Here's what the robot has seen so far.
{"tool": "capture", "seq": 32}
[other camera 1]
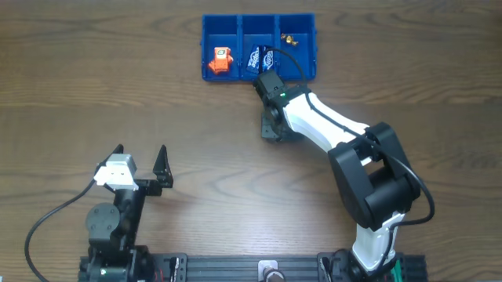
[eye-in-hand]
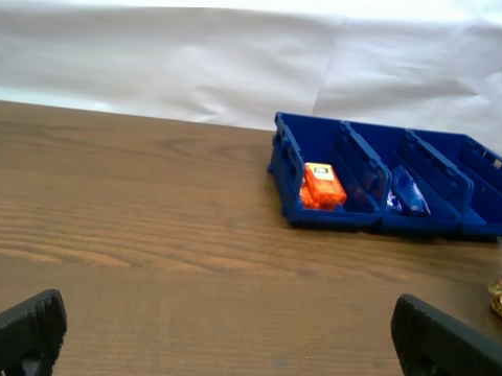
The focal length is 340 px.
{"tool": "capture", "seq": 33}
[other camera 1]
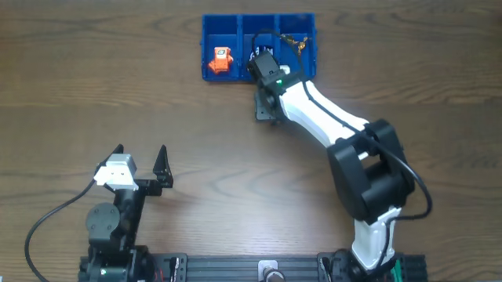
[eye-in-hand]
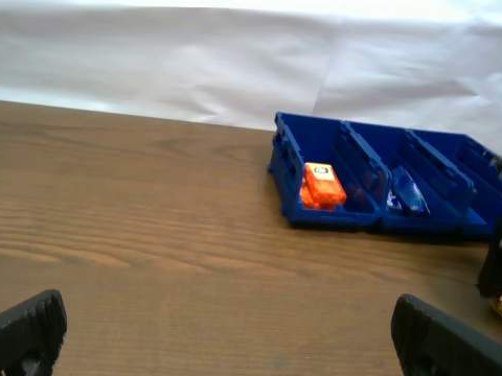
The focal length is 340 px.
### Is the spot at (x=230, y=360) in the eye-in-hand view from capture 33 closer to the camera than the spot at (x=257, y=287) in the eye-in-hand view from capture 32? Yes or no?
yes

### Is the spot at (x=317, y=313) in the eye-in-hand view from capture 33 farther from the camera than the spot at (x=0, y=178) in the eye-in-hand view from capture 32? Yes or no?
no

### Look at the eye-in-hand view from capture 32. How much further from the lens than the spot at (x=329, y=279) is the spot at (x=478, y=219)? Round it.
12 centimeters

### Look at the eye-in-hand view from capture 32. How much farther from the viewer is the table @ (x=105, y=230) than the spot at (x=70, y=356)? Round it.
11 centimeters

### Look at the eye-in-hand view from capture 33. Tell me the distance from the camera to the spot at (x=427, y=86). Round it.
63 centimeters

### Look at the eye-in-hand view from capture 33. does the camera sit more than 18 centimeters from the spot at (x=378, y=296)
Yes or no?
yes

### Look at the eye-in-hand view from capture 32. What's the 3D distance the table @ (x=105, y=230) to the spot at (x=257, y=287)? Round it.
17 centimeters

